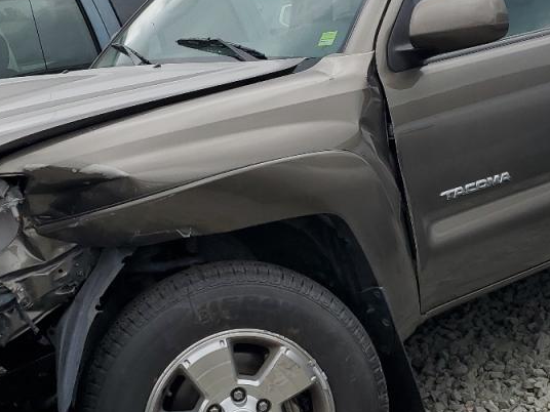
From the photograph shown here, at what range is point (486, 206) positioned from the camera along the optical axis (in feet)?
10.6

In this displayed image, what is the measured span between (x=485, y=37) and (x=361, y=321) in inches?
36.2

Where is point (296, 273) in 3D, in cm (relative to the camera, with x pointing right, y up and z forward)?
(6, -19, 282)

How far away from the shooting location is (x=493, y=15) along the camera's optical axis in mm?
2951

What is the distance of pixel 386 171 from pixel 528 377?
1308 millimetres

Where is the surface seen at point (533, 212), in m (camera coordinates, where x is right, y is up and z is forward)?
(0.86, -0.02, 3.36)

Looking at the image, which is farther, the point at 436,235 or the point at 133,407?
the point at 436,235

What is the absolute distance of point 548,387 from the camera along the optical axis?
12.2 ft

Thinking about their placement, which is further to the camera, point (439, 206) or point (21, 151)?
point (439, 206)

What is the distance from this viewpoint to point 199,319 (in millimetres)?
2580

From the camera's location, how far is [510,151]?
3.30 meters

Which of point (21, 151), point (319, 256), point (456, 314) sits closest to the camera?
point (21, 151)

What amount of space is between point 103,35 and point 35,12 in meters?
0.35

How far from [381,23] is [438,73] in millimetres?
242

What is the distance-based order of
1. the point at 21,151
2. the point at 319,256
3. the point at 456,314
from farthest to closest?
the point at 456,314, the point at 319,256, the point at 21,151

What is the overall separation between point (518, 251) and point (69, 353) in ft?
5.16

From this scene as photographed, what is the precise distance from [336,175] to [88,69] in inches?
49.2

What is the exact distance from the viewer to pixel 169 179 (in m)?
2.56

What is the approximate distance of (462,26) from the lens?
9.63 feet

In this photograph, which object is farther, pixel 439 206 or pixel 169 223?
pixel 439 206

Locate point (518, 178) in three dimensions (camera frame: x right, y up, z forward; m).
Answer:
(0.81, 0.09, 3.33)

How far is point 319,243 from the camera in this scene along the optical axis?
2920 millimetres

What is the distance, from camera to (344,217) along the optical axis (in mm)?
2826
